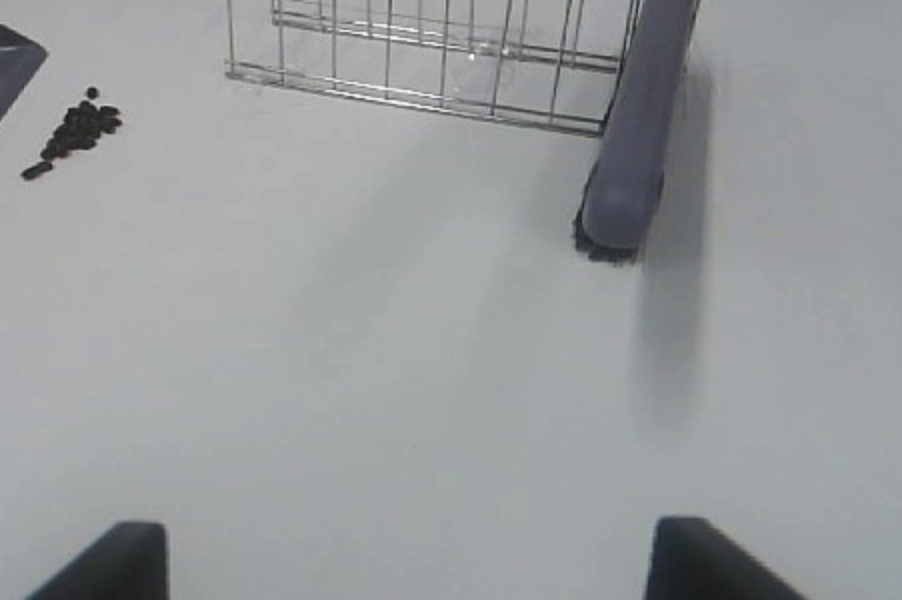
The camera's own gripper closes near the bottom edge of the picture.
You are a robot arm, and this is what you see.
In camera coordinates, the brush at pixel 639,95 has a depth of 49.8 cm.
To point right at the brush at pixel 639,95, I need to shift 12.5 cm to the right and 0.4 cm up.
